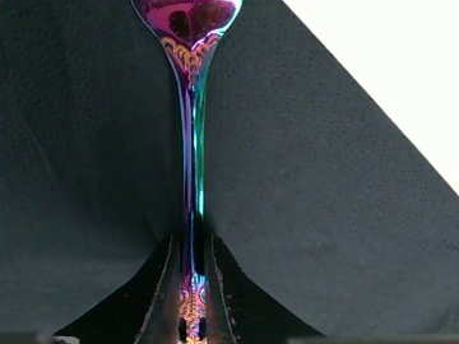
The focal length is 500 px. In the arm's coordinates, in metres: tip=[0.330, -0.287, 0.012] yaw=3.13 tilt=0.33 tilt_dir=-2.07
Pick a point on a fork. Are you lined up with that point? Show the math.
Fork: pixel (191, 66)
Spot straight below the gripper: (190, 246)
Error right in the picture ≈ 0.000 m
Error up in the picture ≈ 0.057 m
Picture right, in the arm's axes = (cos(yaw), sin(yaw)) = (cos(3.13), sin(3.13)) = (-1.000, 0.012)
Picture up, in the arm's axes = (-sin(yaw), cos(yaw)) = (-0.012, -1.000)
Move = error right × picture right + error up × picture up = 0.000 × (-1.000, 0.012) + 0.057 × (-0.012, -1.000) = (-0.001, -0.057) m
Goal = tip + move = (0.330, -0.287) + (-0.001, -0.057) = (0.329, -0.344) m
Length of the move = √((-0.001)² + (-0.057)²) = 0.057 m
Lined up (within 0.02 m)? 0.057 ≥ 0.02, so no
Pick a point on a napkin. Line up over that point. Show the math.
Napkin: pixel (4, 207)
Spot straight below the gripper: (190, 246)
Error right in the picture ≈ -0.049 m
Error up in the picture ≈ 0.019 m
Picture right, in the arm's axes = (cos(yaw), sin(yaw)) = (cos(3.13), sin(3.13)) = (-1.000, 0.012)
Picture up, in the arm's axes = (-sin(yaw), cos(yaw)) = (-0.012, -1.000)
Move = error right × picture right + error up × picture up = -0.049 × (-1.000, 0.012) + 0.019 × (-0.012, -1.000) = (0.049, -0.020) m
Goal = tip + move = (0.330, -0.287) + (0.049, -0.020) = (0.379, -0.307) m
Length of the move = √(0.049² + (-0.020)²) = 0.053 m
Lined up already (within 0.02 m)? 0.053 ≥ 0.02, so no
